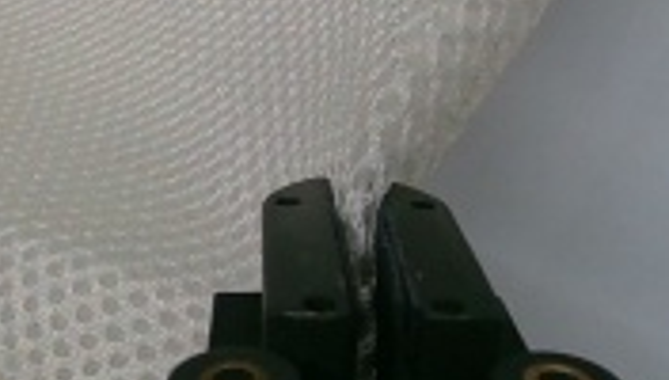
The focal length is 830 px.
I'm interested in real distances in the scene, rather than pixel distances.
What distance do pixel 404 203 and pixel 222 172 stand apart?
0.07 meters

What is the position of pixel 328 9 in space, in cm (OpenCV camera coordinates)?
(-0.2, -3.6, 16.8)

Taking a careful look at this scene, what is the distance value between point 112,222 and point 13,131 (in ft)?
0.14

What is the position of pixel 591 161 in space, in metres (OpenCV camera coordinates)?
(0.050, -0.005, 0.166)

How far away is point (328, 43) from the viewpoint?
6.50 inches

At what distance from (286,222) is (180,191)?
0.220ft

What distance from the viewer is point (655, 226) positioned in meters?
0.16

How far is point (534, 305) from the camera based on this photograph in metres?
0.15

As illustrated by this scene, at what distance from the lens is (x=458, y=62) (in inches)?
4.44

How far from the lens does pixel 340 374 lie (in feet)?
0.25

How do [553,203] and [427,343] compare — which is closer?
[427,343]

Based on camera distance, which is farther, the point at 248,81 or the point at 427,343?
the point at 248,81

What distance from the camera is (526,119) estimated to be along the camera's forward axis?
172 millimetres

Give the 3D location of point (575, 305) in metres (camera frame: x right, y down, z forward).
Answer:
(0.043, 0.021, 0.152)

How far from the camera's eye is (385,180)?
107 millimetres

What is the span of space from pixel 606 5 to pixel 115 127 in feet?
0.35

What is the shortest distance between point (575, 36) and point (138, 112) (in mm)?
94

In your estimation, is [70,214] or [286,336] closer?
[286,336]

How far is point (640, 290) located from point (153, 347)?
8.8 centimetres

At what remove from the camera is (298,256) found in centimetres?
8.7

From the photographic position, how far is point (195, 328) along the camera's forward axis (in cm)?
11.7
